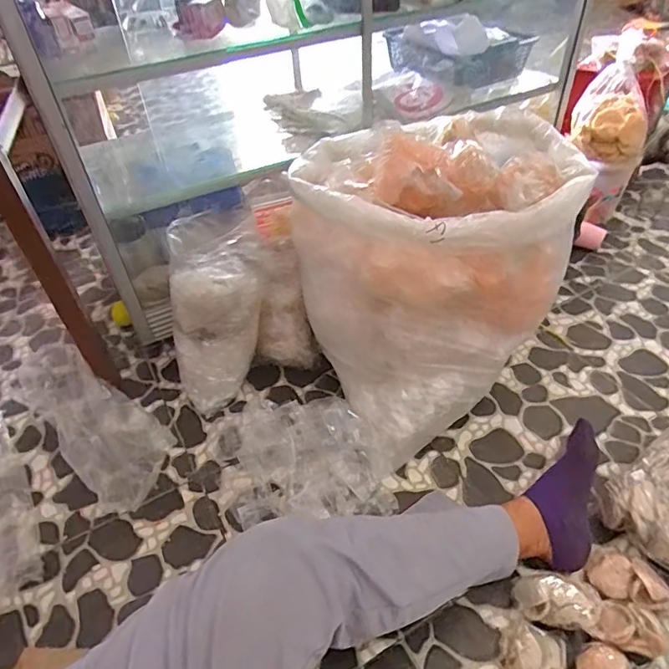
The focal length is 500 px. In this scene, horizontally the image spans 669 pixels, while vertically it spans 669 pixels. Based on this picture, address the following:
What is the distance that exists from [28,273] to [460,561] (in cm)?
126.7

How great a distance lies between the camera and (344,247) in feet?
2.656

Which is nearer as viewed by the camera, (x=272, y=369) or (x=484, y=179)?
(x=484, y=179)

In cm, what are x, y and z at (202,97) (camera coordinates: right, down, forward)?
(-53.9, -97.1, 206.5)

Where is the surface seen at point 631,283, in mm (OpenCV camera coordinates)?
(725, -125, 1230)

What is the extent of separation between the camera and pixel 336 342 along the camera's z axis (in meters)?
0.907

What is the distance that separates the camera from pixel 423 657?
2.283 feet

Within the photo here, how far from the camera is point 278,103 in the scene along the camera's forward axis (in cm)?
120.4

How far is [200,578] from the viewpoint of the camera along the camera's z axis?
1.732 ft

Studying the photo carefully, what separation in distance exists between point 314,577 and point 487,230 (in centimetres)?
50.0

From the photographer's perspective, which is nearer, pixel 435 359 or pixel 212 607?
pixel 212 607

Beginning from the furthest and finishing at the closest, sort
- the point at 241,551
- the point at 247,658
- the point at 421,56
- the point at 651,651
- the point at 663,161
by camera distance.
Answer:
the point at 663,161, the point at 421,56, the point at 651,651, the point at 241,551, the point at 247,658

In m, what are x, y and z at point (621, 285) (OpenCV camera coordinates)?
(0.698, -0.119, 1.226)

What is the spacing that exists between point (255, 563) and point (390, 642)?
29.9 centimetres

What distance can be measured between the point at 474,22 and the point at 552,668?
4.001ft

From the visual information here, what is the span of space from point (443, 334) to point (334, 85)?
76.5cm

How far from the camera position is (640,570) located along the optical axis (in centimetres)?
72.1

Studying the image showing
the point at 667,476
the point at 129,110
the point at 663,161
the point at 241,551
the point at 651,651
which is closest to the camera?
the point at 241,551

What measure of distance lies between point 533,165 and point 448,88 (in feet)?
1.441

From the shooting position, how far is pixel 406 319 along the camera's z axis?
817mm

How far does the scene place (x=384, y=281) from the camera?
0.782 meters

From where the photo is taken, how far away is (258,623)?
0.506 meters

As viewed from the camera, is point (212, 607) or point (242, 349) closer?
point (212, 607)
